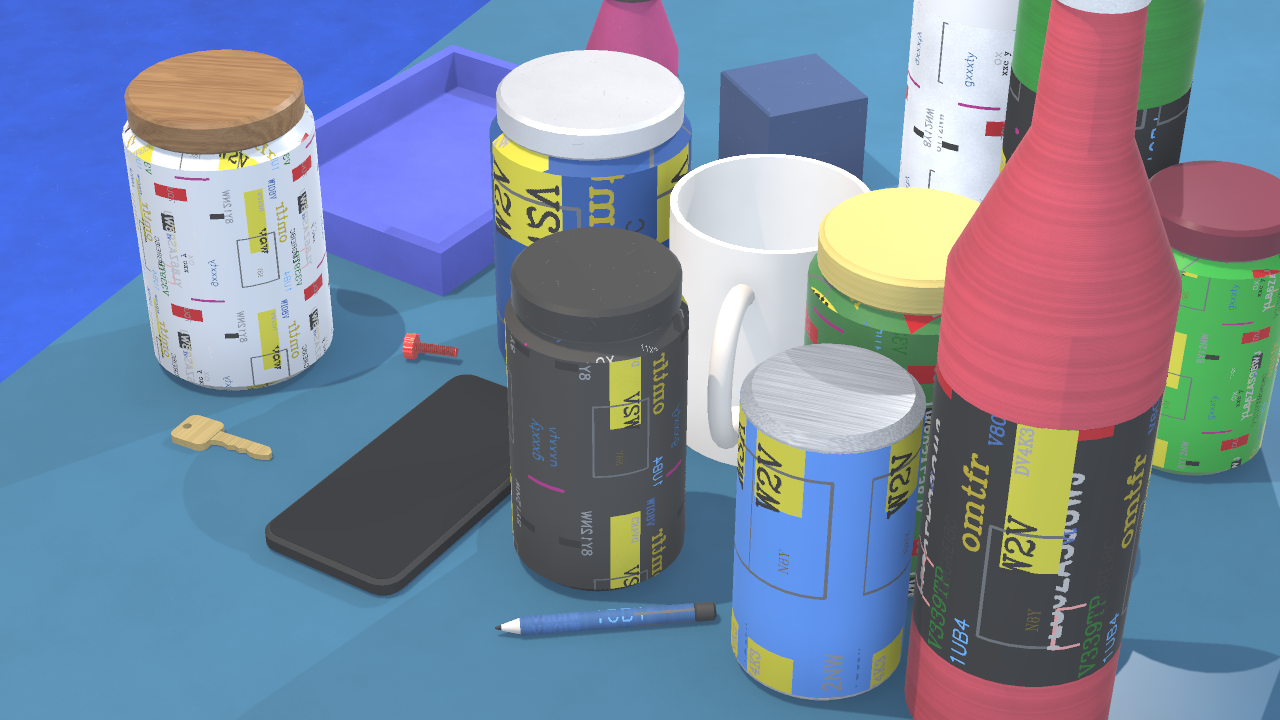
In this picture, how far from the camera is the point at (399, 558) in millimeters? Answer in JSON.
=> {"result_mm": 836}
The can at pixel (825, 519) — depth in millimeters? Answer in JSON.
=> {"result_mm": 727}
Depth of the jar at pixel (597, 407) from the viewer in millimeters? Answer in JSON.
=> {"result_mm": 775}
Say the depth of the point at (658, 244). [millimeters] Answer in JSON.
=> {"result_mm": 797}
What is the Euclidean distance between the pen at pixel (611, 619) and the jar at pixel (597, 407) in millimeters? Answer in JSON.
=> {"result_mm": 90}
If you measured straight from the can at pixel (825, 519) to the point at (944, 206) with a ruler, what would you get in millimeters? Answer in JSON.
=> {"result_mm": 141}
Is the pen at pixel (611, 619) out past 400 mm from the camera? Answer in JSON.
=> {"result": true}
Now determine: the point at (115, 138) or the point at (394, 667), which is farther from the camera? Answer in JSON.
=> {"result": "point at (115, 138)"}
